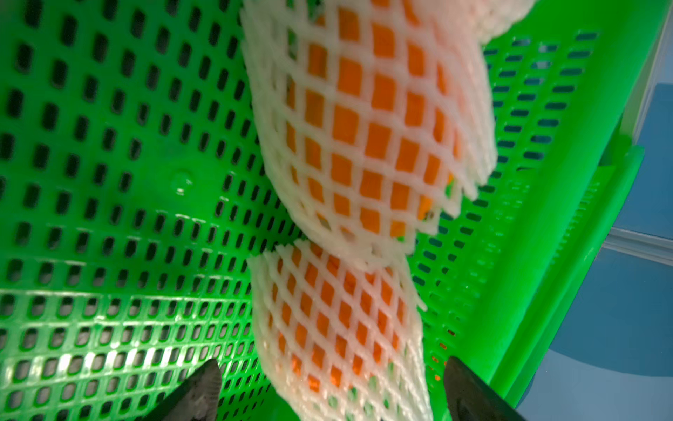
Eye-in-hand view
In image space, the end effector points at the green basket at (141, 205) after moving up.
Along where the gripper points, the separation between its tips and the green basket is 2 centimeters.
The side offset from the fingertips to the green basket works out to 7 centimeters left.
